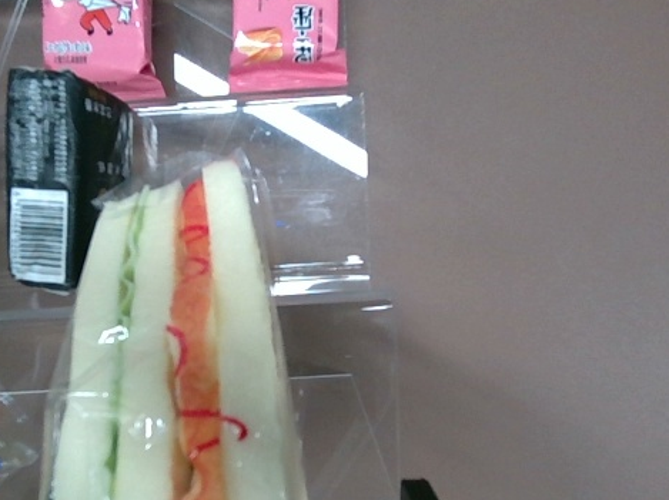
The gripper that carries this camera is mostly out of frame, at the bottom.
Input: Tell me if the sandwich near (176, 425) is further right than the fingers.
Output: No
